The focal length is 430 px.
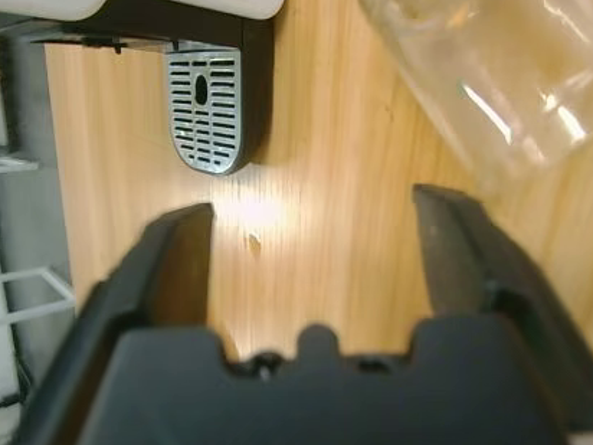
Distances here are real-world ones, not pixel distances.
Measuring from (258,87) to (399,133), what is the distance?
0.095 metres

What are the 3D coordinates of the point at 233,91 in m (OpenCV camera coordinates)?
(-0.037, -0.078, 0.256)

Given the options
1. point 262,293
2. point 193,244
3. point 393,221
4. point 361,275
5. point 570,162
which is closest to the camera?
point 193,244

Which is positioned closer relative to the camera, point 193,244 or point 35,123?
point 193,244

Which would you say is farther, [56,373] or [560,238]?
[560,238]

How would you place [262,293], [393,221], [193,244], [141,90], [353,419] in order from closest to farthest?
[353,419] < [193,244] < [393,221] < [262,293] < [141,90]

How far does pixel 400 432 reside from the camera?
45 mm

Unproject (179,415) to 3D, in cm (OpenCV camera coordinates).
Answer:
(-1.3, 2.2, 4.9)

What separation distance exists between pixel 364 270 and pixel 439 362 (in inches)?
7.52

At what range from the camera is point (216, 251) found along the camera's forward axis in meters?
0.346

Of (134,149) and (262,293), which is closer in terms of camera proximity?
(262,293)

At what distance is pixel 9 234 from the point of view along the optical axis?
3.870 m

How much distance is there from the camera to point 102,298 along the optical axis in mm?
79

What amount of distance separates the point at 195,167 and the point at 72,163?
0.312m

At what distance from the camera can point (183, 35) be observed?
0.219m

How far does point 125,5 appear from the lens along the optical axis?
0.637ft

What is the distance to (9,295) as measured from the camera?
3806mm

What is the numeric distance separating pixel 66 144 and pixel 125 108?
0.173 meters

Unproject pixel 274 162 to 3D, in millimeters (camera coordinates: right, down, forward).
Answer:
(-14, -39, 281)

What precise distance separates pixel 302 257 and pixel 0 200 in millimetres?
4541

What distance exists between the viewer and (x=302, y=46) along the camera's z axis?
24.7 centimetres

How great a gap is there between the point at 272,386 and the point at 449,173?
0.169m

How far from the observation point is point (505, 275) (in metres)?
0.075
